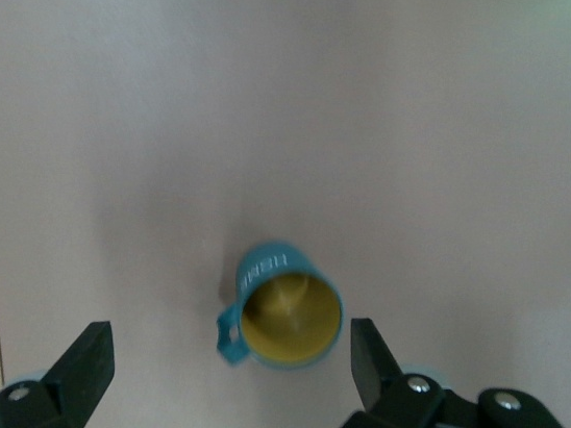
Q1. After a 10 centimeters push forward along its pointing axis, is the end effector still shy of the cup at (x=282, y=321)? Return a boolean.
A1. True

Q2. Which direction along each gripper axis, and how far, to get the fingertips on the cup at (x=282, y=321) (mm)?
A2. The gripper should go 35 millimeters to the right, 94 millimeters down and 196 millimeters forward.

